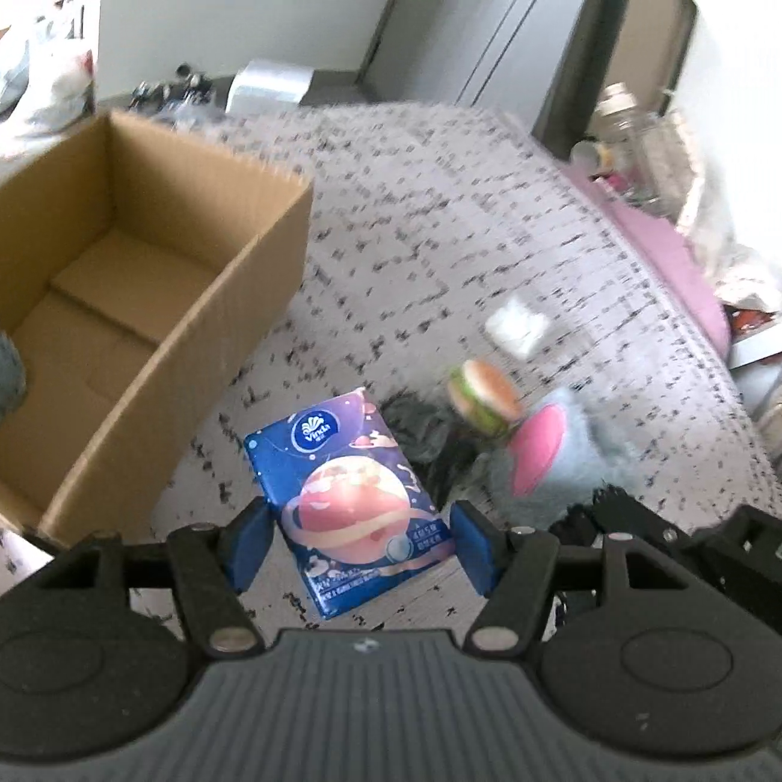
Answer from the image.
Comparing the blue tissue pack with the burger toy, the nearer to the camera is the blue tissue pack.
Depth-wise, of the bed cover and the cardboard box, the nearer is the cardboard box.
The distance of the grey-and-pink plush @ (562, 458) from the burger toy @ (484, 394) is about six centimetres.
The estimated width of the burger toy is five centimetres.
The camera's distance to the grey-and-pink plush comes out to twenty-one centimetres.
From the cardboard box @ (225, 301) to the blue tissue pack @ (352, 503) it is nine centimetres.
